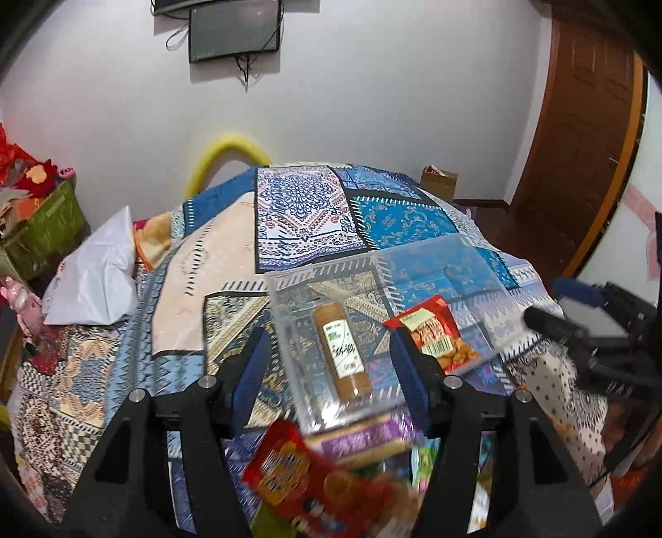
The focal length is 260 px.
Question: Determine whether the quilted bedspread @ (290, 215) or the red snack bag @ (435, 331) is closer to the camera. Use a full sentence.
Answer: Between the quilted bedspread @ (290, 215) and the red snack bag @ (435, 331), the one more in the foreground is the red snack bag.

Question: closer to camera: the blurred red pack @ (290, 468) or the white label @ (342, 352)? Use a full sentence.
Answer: Depth-wise, of the blurred red pack @ (290, 468) and the white label @ (342, 352), the nearer is the blurred red pack.

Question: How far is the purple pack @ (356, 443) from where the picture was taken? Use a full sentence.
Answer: The z-distance from the camera to the purple pack @ (356, 443) is 18.5 centimetres.

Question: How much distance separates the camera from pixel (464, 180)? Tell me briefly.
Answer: The distance between the lens and pixel (464, 180) is 159.0 centimetres.

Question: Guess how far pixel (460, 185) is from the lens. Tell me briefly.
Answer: The camera sees pixel (460, 185) at a depth of 161.2 centimetres.

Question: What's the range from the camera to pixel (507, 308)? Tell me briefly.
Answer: The picture puts pixel (507, 308) at a depth of 27.1 centimetres.

